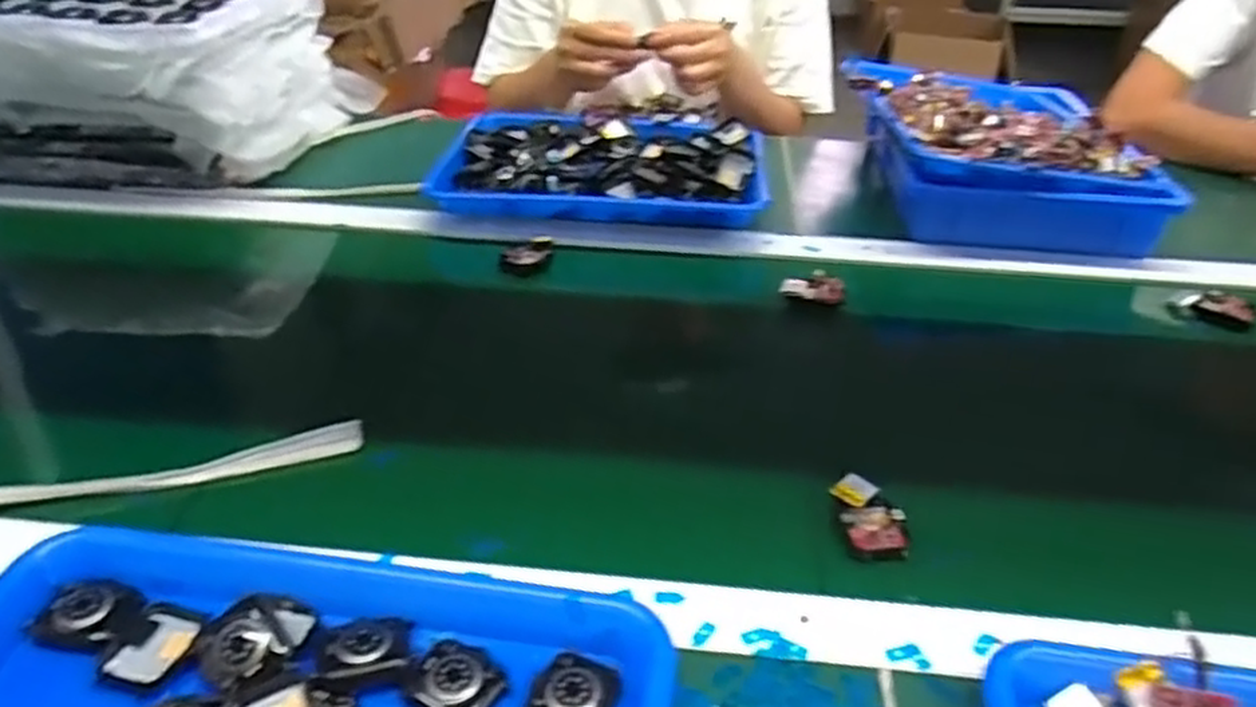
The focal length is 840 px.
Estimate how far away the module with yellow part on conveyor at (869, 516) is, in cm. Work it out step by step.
Endpoints: (861, 475), (861, 559)
True span ≈ 5.0 cm
Span in the image = 559 − 475 = 84 px
Distance from the camera = focal length × true span / span in the image = 840 × 5.0 / 84 = 50.0 cm
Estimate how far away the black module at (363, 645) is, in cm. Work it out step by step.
Endpoints: (316, 655), (409, 639)
True span ≈ 4.6 cm
Span in the image = √((409 − 316)² + (655 − 639)²) = 94 px
Distance from the camera = focal length × true span / span in the image = 840 × 4.6 / 94 = 41.1 cm
